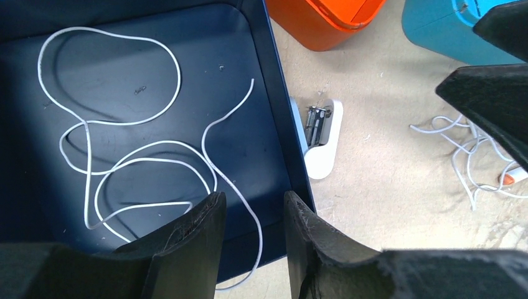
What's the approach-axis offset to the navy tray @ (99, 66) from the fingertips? 3.7 inches
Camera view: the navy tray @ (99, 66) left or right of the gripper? Left
